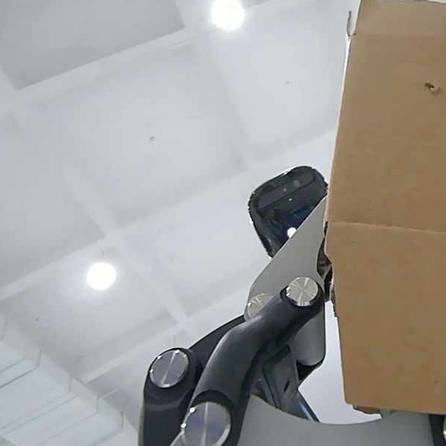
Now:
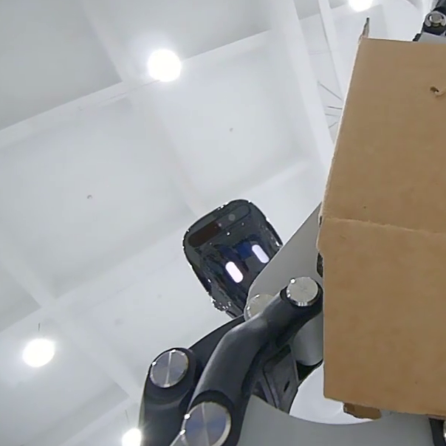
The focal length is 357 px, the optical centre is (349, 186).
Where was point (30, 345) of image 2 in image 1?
[94, 269]
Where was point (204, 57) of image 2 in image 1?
[267, 6]
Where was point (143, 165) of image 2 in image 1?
[202, 111]
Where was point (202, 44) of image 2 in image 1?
out of view
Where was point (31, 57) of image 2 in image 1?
out of view
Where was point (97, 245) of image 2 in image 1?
[157, 183]
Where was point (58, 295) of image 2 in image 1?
[121, 226]
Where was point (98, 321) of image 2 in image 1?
[155, 253]
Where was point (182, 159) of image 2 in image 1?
[238, 108]
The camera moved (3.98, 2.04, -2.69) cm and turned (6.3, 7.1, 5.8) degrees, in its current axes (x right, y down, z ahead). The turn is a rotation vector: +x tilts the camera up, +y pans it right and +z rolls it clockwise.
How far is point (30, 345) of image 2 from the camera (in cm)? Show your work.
In image 1: (94, 269)
Lens distortion: too large to triangulate
Depth ≈ 380.7 cm
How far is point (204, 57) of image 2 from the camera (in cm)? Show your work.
In image 1: (267, 6)
Lens distortion: small
With the camera's turn undone = (267, 6) rotated by (-6.3, -7.1, -5.8) degrees = (208, 58)
Shift in x = 208 − 204 = 4 px, too small to triangulate
Depth ≈ 369.2 cm
